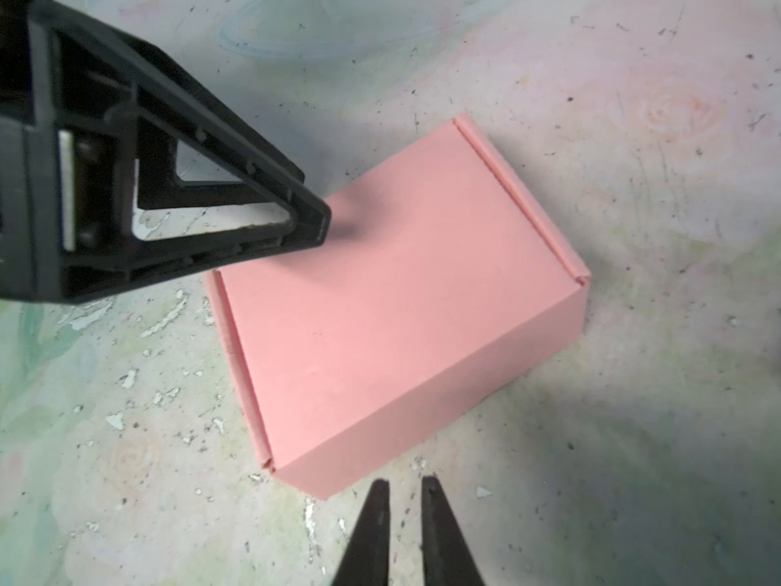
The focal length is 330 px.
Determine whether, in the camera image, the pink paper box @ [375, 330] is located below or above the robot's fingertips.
The pink paper box @ [375, 330] appears above the robot's fingertips in the camera image.
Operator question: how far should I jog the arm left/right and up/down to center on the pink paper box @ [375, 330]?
Approximately 9 millimetres to the left and 15 millimetres up.
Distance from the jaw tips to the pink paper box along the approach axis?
Around 60 millimetres to go.
